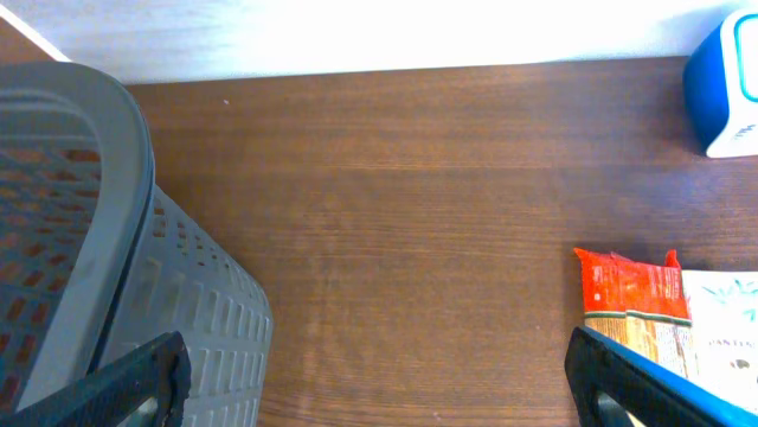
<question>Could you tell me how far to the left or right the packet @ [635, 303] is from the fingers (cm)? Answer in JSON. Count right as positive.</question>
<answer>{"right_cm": 22.8}</answer>
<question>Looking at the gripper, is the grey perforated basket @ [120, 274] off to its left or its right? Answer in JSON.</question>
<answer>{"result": "left"}</answer>
